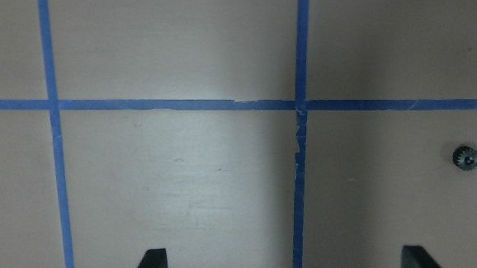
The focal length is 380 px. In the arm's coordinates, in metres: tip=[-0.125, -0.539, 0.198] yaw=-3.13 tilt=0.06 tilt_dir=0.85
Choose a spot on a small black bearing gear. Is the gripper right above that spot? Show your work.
Small black bearing gear: at (465, 157)
Where the gripper would land: (275, 141)
Error right in the image ≈ 0.179 m
Error up in the image ≈ -0.017 m
Image right, in the arm's axes = (cos(yaw), sin(yaw)) = (cos(-3.13), sin(-3.13)) = (-1.000, -0.012)
Image up, in the arm's axes = (-sin(yaw), cos(yaw)) = (0.012, -1.000)
Move = error right · image right + error up · image up = 0.179 · (-1.000, -0.012) + (-0.017) · (0.012, -1.000) = (-0.179, 0.015) m
New position = tip + move = (-0.125, -0.539) + (-0.179, 0.015) = (-0.304, -0.524) m
Distance to move = √((-0.179)² + 0.015²) = 0.180 m
Lined up (within 0.02 m)? 0.180 ≥ 0.02, so no
